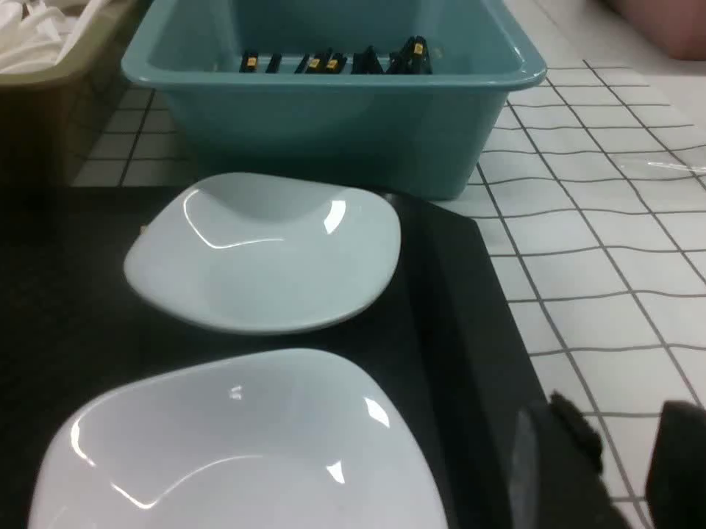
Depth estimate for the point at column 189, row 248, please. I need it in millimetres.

346 millimetres

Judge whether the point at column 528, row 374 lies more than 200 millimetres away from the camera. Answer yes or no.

yes

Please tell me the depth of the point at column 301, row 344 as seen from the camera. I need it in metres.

0.308 metres

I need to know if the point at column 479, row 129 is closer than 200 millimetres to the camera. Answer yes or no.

no

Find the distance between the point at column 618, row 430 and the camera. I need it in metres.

0.276 metres

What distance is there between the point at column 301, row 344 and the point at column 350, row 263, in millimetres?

56 millimetres

